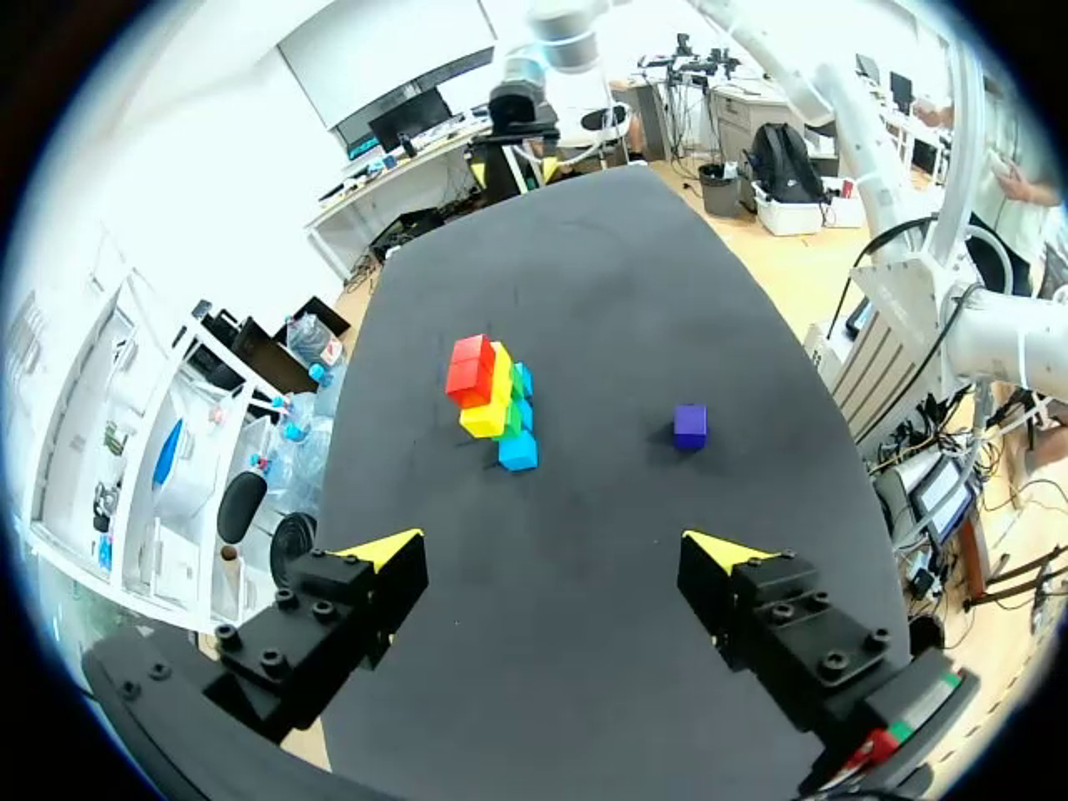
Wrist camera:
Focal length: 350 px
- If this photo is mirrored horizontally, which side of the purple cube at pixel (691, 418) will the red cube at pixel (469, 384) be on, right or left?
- right
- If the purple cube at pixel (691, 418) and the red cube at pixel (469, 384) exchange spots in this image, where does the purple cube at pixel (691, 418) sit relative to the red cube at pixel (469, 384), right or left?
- left
